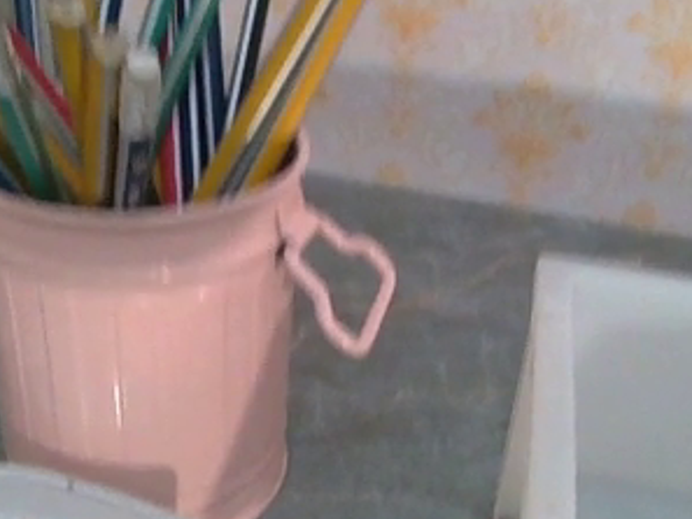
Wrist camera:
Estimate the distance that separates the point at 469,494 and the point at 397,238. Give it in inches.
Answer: about 6.9 inches
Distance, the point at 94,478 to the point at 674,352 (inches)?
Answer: about 6.8 inches
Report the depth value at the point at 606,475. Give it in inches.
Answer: about 12.0 inches
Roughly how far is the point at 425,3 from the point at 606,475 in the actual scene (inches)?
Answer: about 10.9 inches
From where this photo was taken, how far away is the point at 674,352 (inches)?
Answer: about 10.9 inches
